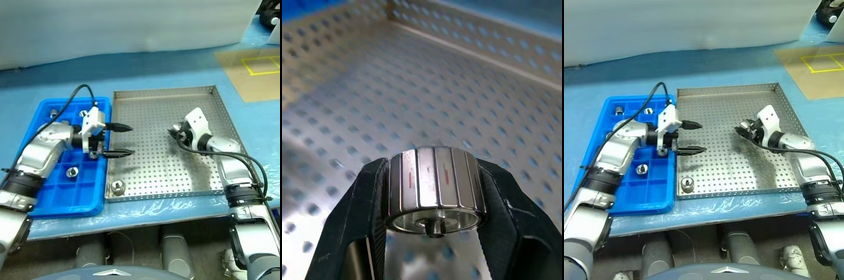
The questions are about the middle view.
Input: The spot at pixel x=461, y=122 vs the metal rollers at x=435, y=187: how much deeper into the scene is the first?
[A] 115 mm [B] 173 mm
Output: [A] 115 mm
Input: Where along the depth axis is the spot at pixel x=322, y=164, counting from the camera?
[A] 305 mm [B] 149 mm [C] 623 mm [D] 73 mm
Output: [B] 149 mm
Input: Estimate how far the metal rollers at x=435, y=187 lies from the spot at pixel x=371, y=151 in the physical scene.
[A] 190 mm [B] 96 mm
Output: [B] 96 mm
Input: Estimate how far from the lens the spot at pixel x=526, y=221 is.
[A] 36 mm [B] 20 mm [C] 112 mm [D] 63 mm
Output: [D] 63 mm
